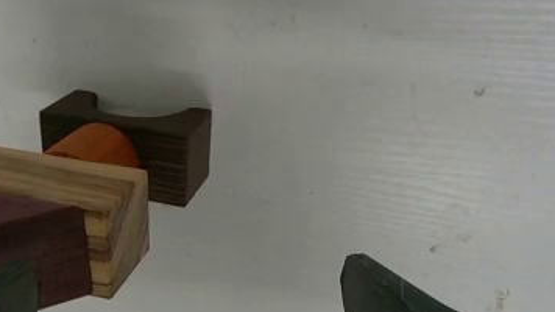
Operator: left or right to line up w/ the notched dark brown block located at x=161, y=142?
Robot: Left
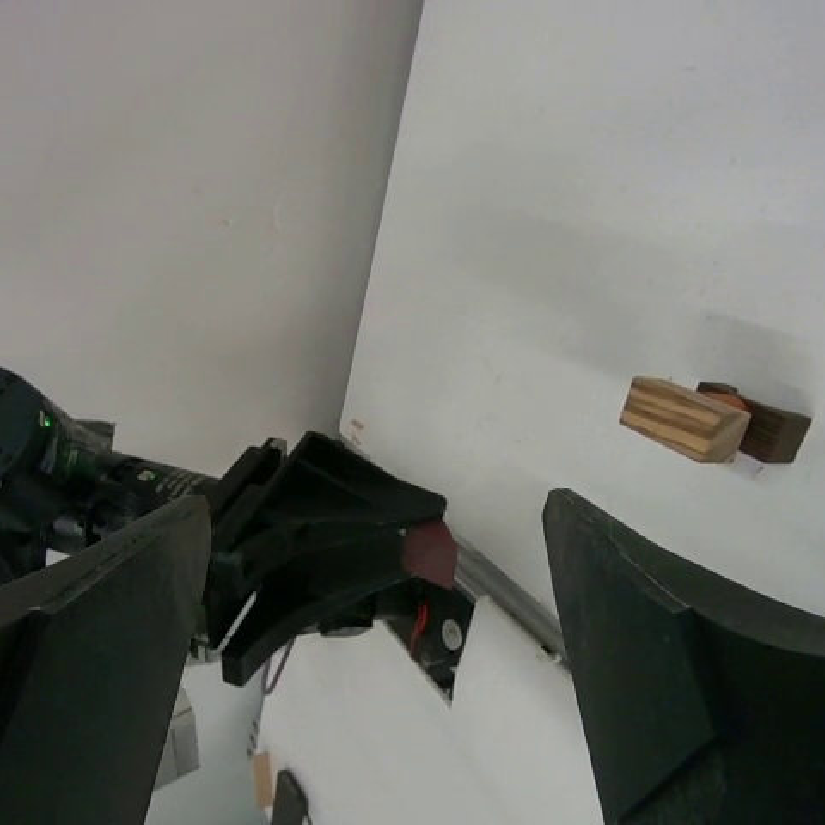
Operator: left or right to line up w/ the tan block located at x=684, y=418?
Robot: Right
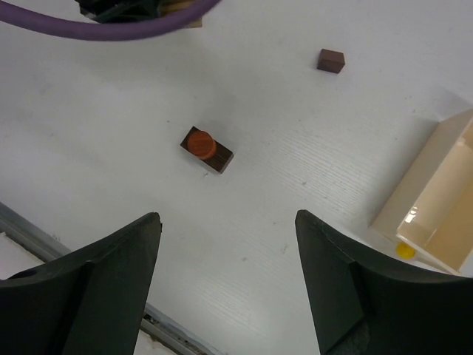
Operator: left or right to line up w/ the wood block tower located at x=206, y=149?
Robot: Left
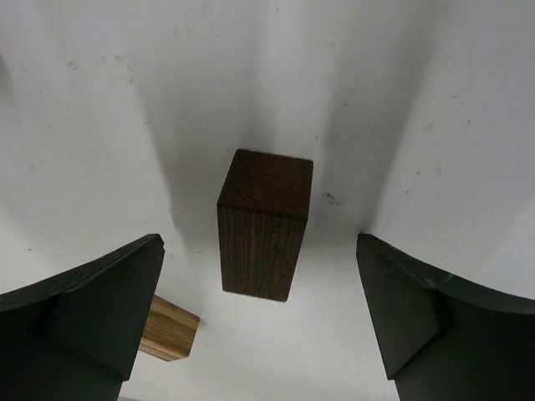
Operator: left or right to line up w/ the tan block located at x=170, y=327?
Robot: Left
